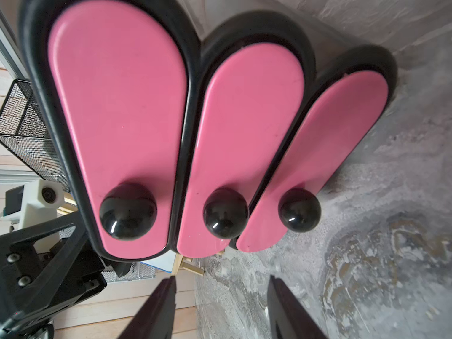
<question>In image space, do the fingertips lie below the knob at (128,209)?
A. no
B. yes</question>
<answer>B</answer>
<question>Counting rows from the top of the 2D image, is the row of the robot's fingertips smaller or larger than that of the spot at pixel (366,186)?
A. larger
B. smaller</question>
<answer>A</answer>
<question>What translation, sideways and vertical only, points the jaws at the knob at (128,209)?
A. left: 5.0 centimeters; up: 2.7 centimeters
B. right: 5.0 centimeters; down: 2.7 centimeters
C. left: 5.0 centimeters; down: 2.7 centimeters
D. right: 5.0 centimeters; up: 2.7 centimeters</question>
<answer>A</answer>
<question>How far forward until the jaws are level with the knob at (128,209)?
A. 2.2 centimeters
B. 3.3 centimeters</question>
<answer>A</answer>
